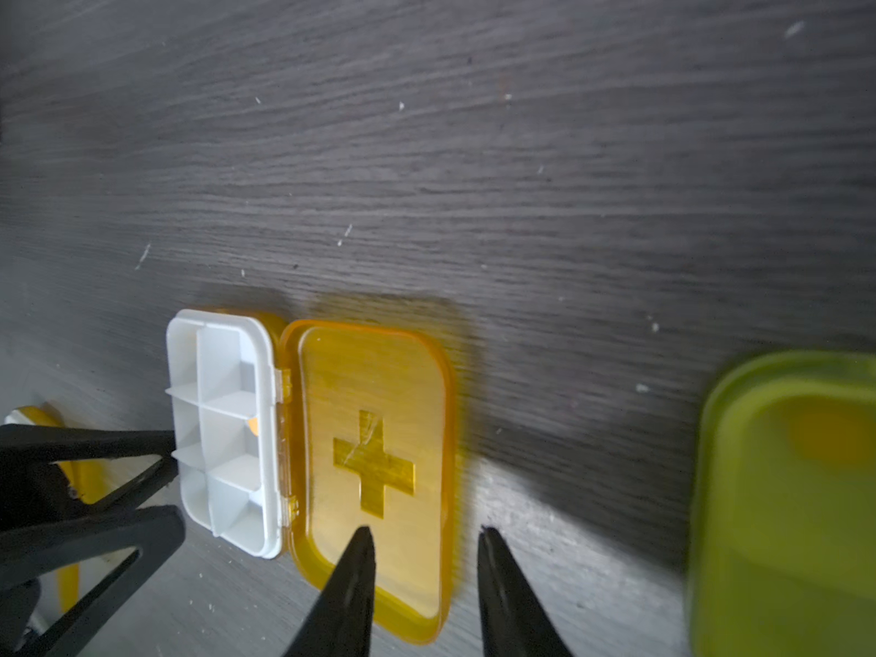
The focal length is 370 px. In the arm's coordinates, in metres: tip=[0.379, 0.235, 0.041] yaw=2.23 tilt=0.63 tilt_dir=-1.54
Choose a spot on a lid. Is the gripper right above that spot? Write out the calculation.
Lid: at (369, 397)
Spot straight below the gripper: (481, 495)
Offset right in the picture ≈ -0.040 m
Offset up in the picture ≈ 0.025 m
Picture right, in the arm's axes = (cos(yaw), sin(yaw)) = (cos(2.23), sin(2.23)) = (-0.612, 0.790)
Picture up, in the arm's axes = (-sin(yaw), cos(yaw)) = (-0.790, -0.612)
Move = offset right * picture right + offset up * picture up = -0.040 * (-0.612, 0.790) + 0.025 * (-0.790, -0.612) = (0.005, -0.047) m
Target = tip + move = (0.379, 0.235) + (0.005, -0.047) = (0.384, 0.188) m
Length of the move = sqrt(0.005^2 + (-0.047)^2) = 0.047 m
Lined up (within 0.02 m)? 0.047 >= 0.02, so no
